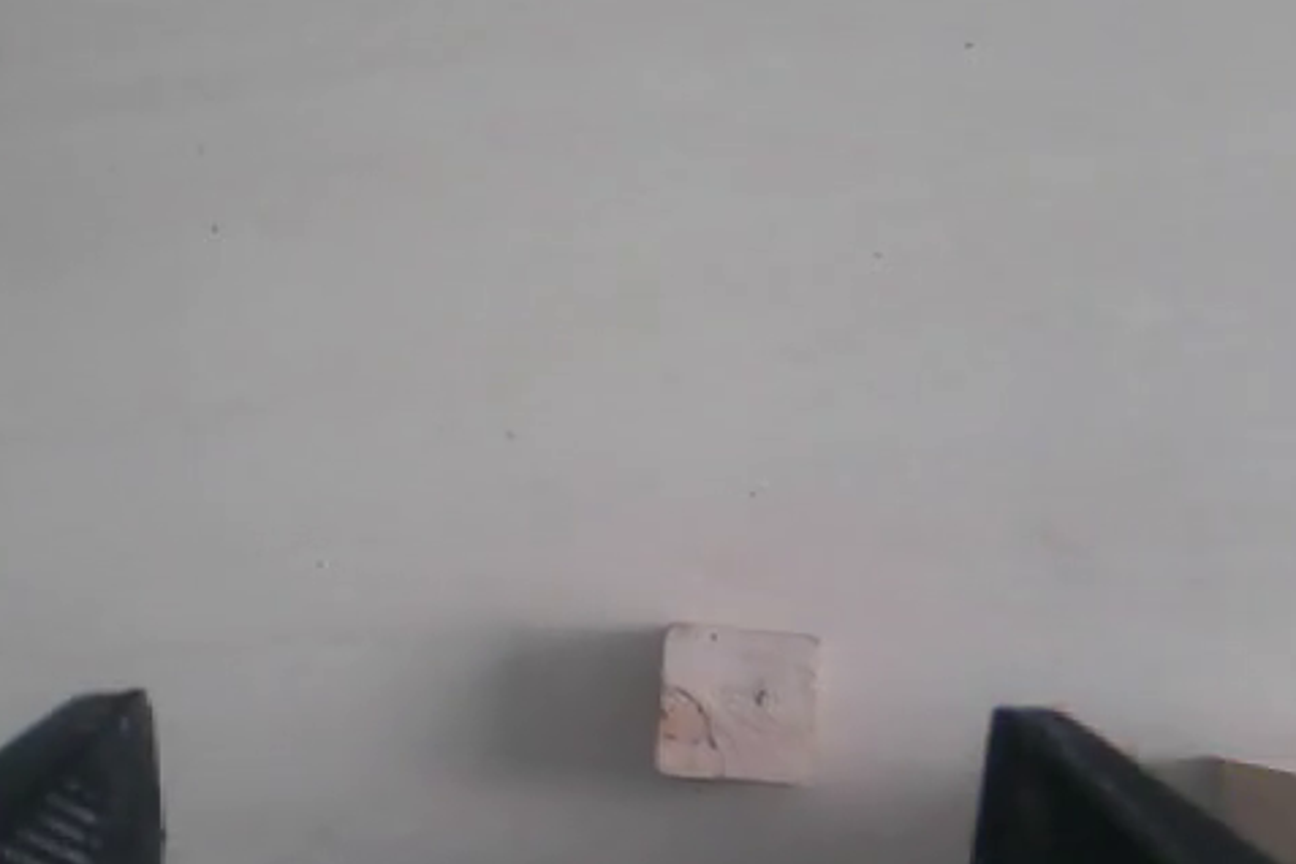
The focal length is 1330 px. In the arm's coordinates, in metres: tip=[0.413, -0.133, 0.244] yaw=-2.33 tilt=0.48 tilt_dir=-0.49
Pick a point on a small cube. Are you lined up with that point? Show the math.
Small cube: at (740, 705)
Spot straight below the gripper: (697, 652)
Gap right in the picture: about 0.011 m
Gap up in the picture: about -0.013 m
Picture right, in the arm's axes = (cos(yaw), sin(yaw)) = (cos(-2.33), sin(-2.33)) = (-0.688, -0.725)
Picture up, in the arm's axes = (-sin(yaw), cos(yaw)) = (0.725, -0.688)
Move = gap right * picture right + gap up * picture up = 0.011 * (-0.688, -0.725) + (-0.013) * (0.725, -0.688) = (-0.017, 0.001) m
Goal = tip + move = (0.413, -0.133) + (-0.017, 0.001) = (0.396, -0.132) m
Length of the move = sqrt((-0.017)^2 + 0.001^2) = 0.017 m
Lined up (within 0.02 m)? 0.017 < 0.02, so yes
